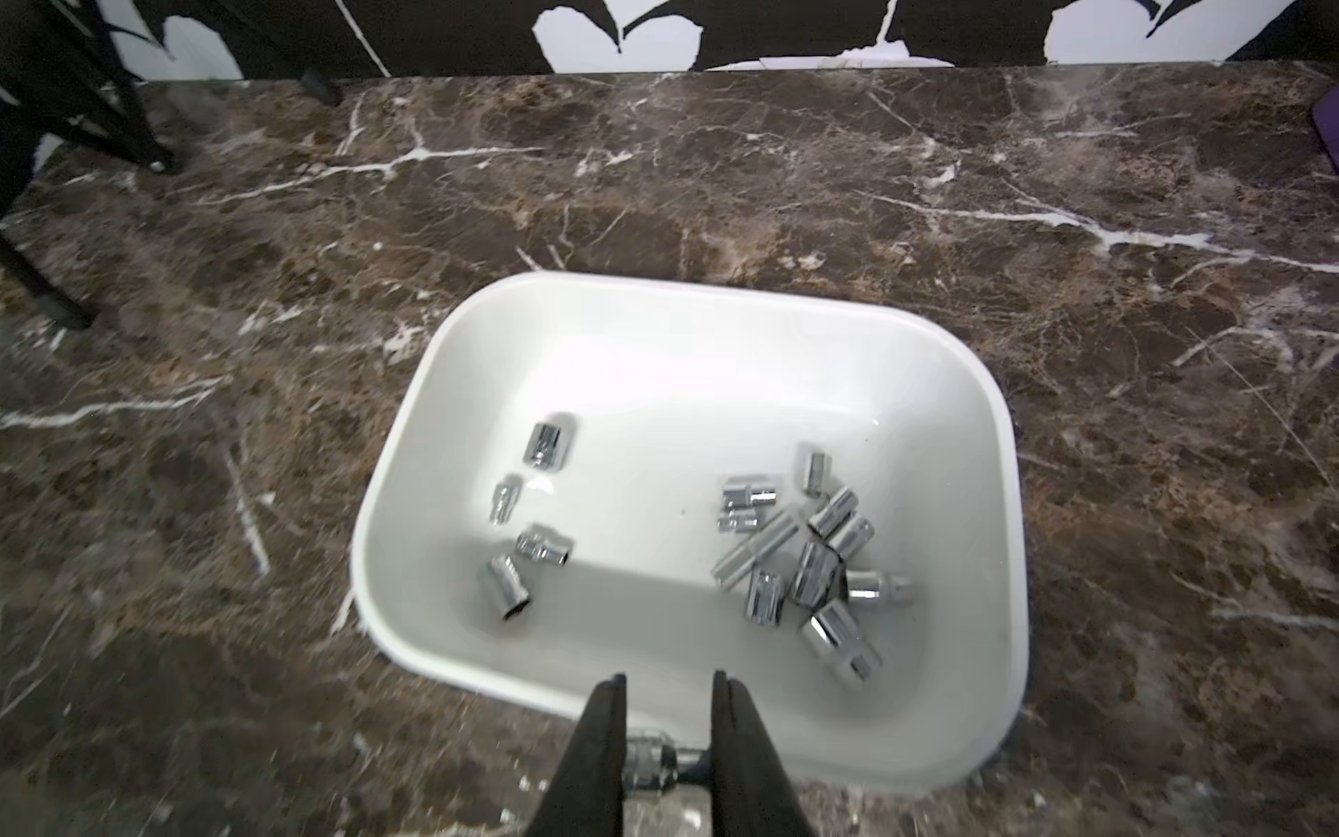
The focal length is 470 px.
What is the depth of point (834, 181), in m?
0.313
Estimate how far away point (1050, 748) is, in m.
0.192
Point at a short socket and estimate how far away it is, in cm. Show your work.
Pixel: (839, 507)
Edge pixels: (815, 532), (853, 493)
Size in pixels = sqrt((853 - 815)^2 + (532 - 493)^2) = 54 px
Physical size: about 2.6 cm
Depth = focal length * physical size / size in pixels = 470 * 2.6 / 54 = 22.6 cm
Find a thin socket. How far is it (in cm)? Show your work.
Pixel: (764, 542)
Edge pixels: (716, 581), (794, 517)
Size in pixels = sqrt((794 - 716)^2 + (581 - 517)^2) = 101 px
Physical size: about 4.7 cm
Depth = focal length * physical size / size in pixels = 470 * 4.7 / 101 = 21.9 cm
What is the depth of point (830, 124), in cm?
33.3
